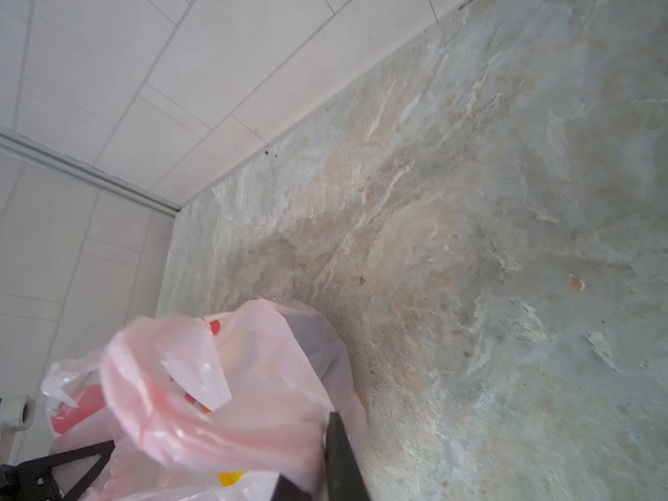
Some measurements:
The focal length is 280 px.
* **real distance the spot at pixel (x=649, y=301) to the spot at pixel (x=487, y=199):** 120 millimeters
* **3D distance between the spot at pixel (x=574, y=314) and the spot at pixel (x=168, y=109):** 616 millimeters
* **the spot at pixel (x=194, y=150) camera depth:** 592 millimeters
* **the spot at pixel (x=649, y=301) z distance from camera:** 181 millimeters
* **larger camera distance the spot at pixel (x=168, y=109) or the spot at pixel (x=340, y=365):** the spot at pixel (x=168, y=109)
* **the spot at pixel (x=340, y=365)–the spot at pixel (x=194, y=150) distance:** 536 millimeters
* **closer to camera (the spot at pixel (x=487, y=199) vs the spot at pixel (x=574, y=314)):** the spot at pixel (x=574, y=314)
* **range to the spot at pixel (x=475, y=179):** 271 millimeters
